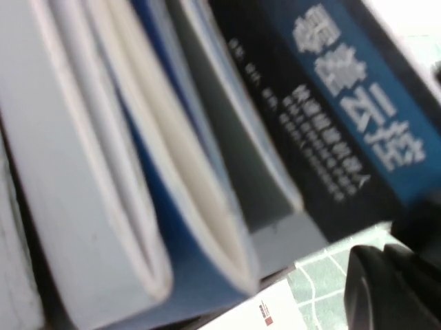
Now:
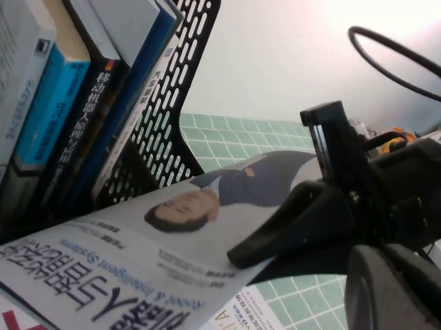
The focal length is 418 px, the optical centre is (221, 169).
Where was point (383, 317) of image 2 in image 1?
on the gripper
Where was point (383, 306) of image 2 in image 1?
on the gripper
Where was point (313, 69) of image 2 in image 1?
out of view
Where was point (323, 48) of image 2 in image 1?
out of view
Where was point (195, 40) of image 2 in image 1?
out of view
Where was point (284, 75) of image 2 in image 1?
out of view
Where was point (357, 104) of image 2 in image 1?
out of view
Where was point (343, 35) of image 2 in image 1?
out of view
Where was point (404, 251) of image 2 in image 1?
on the gripper
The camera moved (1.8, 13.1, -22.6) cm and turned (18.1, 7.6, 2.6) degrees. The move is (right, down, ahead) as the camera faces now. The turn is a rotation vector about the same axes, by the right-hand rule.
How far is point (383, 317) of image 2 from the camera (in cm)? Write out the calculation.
Same point in image 1: it moves with the camera, so can't triangulate
Depth by eye ≈ 7.9 cm
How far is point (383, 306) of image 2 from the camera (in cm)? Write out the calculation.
Same point in image 1: it moves with the camera, so can't triangulate
Depth by eye ≈ 8.2 cm
